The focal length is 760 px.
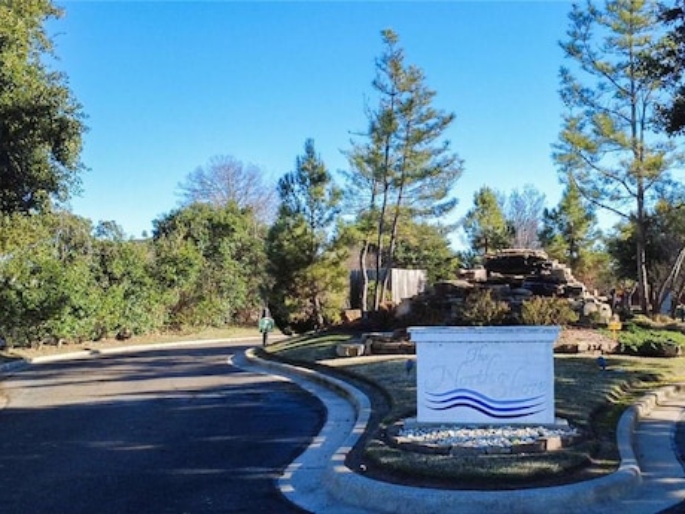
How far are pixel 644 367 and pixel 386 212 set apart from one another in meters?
17.2

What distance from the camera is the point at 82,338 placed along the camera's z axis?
2858 cm

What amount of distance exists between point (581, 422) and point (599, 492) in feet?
9.78

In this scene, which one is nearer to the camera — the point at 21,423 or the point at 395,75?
the point at 21,423

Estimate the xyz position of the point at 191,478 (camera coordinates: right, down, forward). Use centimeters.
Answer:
(-145, 214, 746)

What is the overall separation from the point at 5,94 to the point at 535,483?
11290 millimetres

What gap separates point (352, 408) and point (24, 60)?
383 inches

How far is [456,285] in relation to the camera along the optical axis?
69.7 ft

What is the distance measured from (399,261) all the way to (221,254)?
38.0ft

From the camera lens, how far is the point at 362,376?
14.6 metres

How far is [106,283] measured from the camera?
2924 cm

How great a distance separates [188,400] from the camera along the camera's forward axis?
13205mm

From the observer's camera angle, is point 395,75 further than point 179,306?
No

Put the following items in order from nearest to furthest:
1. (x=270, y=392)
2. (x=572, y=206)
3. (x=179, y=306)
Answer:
(x=270, y=392)
(x=179, y=306)
(x=572, y=206)

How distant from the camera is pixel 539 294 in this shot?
21354 millimetres

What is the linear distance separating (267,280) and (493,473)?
29.4 metres

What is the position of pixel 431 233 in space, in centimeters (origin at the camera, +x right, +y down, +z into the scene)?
(394, -106, 3369)

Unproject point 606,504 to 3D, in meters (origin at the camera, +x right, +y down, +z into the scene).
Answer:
(2.25, 2.11, 6.36)

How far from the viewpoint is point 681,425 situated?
10426mm

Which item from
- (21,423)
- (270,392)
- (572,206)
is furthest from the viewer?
(572,206)

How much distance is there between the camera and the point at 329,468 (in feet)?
24.3

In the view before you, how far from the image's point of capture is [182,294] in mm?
35008

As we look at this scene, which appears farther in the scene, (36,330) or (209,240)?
(209,240)
